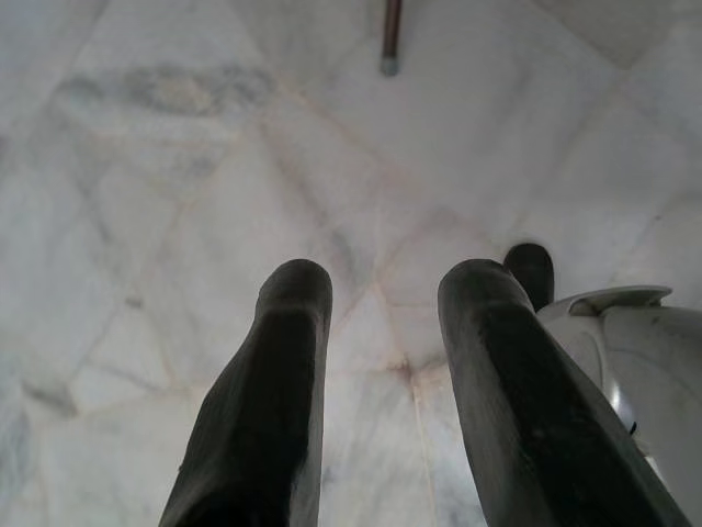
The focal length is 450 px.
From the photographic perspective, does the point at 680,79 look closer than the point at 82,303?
Yes

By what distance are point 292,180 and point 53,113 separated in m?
0.40

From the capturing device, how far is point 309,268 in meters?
0.10

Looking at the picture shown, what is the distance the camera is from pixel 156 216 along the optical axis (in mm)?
656

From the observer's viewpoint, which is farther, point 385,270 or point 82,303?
point 82,303

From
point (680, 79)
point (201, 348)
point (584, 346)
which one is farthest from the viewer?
point (201, 348)

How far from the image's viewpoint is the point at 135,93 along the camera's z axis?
65.1 cm

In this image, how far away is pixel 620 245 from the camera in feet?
1.81

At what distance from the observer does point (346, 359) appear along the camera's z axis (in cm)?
62.1

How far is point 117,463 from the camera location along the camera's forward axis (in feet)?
2.29

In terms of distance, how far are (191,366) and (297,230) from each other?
259 mm

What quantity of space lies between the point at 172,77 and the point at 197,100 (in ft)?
0.17

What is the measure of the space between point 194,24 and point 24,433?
0.69 metres

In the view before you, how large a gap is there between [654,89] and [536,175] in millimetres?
166

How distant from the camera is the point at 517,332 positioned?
2.76 inches

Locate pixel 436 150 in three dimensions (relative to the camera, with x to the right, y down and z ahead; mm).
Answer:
(108, -146, 580)

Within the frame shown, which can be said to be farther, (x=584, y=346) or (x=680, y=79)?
(x=680, y=79)

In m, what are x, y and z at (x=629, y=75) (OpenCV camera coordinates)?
(0.336, -0.229, 0.541)

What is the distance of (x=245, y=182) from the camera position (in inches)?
24.67

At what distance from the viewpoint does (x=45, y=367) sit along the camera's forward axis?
28.03 inches

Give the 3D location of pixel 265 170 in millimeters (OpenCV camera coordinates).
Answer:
(-118, -128, 620)

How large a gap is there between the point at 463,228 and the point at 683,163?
0.886 ft

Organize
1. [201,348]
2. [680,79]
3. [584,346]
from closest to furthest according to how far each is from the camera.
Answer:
1. [584,346]
2. [680,79]
3. [201,348]
